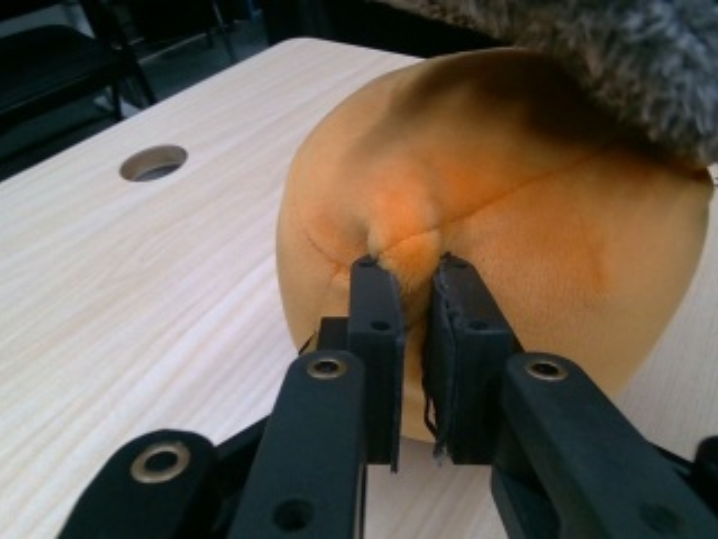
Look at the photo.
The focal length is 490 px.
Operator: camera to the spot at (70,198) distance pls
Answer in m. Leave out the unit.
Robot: 0.339
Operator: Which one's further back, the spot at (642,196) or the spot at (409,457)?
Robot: spot at (409,457)
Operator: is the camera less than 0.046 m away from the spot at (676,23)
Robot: no
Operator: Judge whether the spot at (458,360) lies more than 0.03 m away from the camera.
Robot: yes
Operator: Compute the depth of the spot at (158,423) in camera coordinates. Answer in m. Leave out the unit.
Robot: 0.206
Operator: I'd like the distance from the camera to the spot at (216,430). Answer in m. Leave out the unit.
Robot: 0.201
